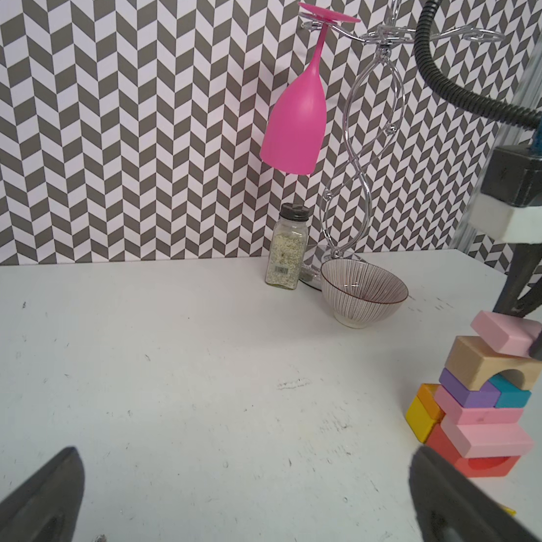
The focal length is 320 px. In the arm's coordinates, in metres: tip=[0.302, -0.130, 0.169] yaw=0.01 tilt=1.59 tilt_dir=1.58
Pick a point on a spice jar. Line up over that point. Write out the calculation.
Spice jar: pixel (290, 232)
Going straight down, the gripper lands: below the picture
Error right in the picture ≈ 0.085 m
Error up in the picture ≈ 0.390 m
Picture right, in the arm's axes = (cos(yaw), sin(yaw)) = (cos(0.01), sin(0.01)) = (1.000, 0.010)
Picture up, in the arm's axes = (-sin(yaw), cos(yaw)) = (-0.010, 1.000)
Move = error right * picture right + error up * picture up = 0.085 * (1.000, 0.010) + 0.390 * (-0.010, 1.000) = (0.081, 0.391) m
Goal = tip + move = (0.302, -0.130) + (0.081, 0.391) = (0.383, 0.261) m
Distance to move = sqrt(0.081^2 + 0.391^2) = 0.399 m
Lined up already (within 0.02 m)? 0.399 >= 0.02, so no
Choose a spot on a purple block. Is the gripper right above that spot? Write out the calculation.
Purple block: pixel (483, 398)
Going straight down, the gripper lands: below the picture
Error right in the picture ≈ 0.205 m
Error up in the picture ≈ 0.133 m
Picture right, in the arm's axes = (cos(yaw), sin(yaw)) = (cos(0.01), sin(0.01)) = (1.000, 0.010)
Picture up, in the arm's axes = (-sin(yaw), cos(yaw)) = (-0.010, 1.000)
Move = error right * picture right + error up * picture up = 0.205 * (1.000, 0.010) + 0.133 * (-0.010, 1.000) = (0.204, 0.135) m
Goal = tip + move = (0.302, -0.130) + (0.204, 0.135) = (0.506, 0.005) m
Distance to move = sqrt(0.204^2 + 0.135^2) = 0.245 m
Lined up (within 0.02 m)? 0.245 >= 0.02, so no
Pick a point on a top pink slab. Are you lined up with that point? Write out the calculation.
Top pink slab: pixel (509, 334)
Going straight down, the gripper lands: below the picture
Error right in the picture ≈ 0.203 m
Error up in the picture ≈ 0.136 m
Picture right, in the arm's axes = (cos(yaw), sin(yaw)) = (cos(0.01), sin(0.01)) = (1.000, 0.010)
Picture up, in the arm's axes = (-sin(yaw), cos(yaw)) = (-0.010, 1.000)
Move = error right * picture right + error up * picture up = 0.203 * (1.000, 0.010) + 0.136 * (-0.010, 1.000) = (0.202, 0.138) m
Goal = tip + move = (0.302, -0.130) + (0.202, 0.138) = (0.504, 0.008) m
Distance to move = sqrt(0.202^2 + 0.138^2) = 0.245 m
Lined up (within 0.02 m)? 0.245 >= 0.02, so no
